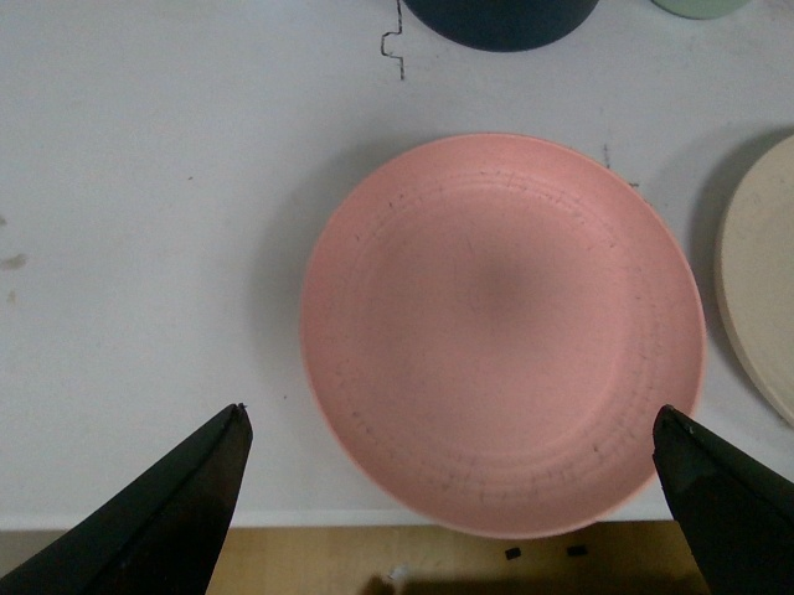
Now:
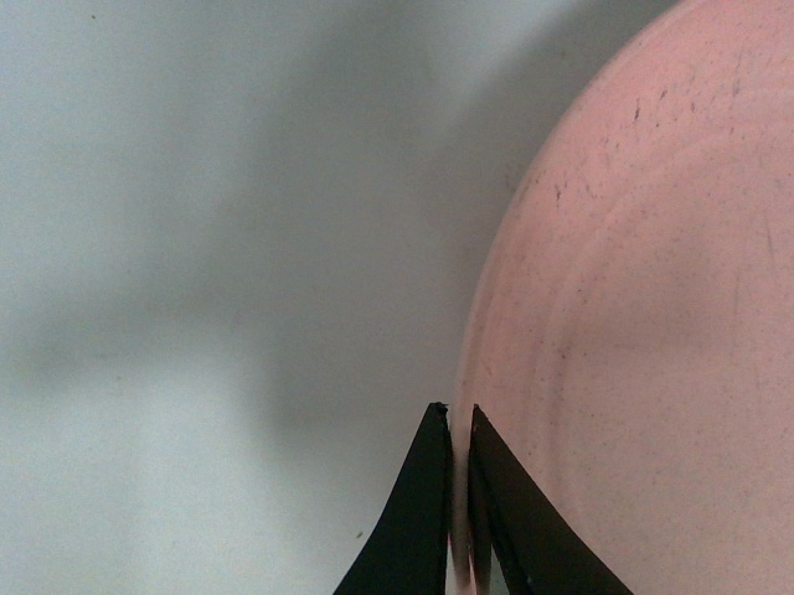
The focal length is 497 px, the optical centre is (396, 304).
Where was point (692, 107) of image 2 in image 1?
[402, 196]
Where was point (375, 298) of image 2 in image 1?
[283, 295]
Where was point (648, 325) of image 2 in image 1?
[396, 284]
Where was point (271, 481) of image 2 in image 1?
[244, 379]
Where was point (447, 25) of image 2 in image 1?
[304, 185]
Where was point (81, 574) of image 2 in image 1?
[164, 425]
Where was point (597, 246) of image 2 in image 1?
[368, 256]
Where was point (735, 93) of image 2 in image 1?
[421, 188]
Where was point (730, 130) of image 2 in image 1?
[424, 202]
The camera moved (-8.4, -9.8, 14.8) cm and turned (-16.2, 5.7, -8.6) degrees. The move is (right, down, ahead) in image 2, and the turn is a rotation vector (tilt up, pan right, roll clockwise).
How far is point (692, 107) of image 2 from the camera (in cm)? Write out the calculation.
Same point in image 1: (402, 196)
Lens distortion: small
Corrected for the turn = (402, 196) rotated by (16.2, -5.7, 8.6) degrees = (380, 33)
Shift in x = 380 − 692 = -312 px
Pixels from centre = 380 − 396 = -16 px
Depth = (focal length × move right − pixels from centre × move ahead) / shift = (497 × (-8.4) − (-16) × 14.8) / (-312) = (-4174.8 − (-236.8)) / (-312) = -3938 / (-312) = 12.6 cm
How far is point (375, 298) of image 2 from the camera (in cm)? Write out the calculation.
Same point in image 1: (283, 295)
Lens distortion: small
Corrected for the turn = (283, 295) rotated by (16.2, -5.7, 8.6) degrees = (236, 125)
Shift in y = 125 − 298 = -173 px
Pixels from centre = 125 − 304 = -179 px
Depth = (focal length × move down − pixels from centre × move ahead) / shift = (497 × (-9.8) − (-179) × 14.8) / (-173) = (-4870.6 − (-2649.2)) / (-173) = -2221.4 / (-173) = 12.8 cm
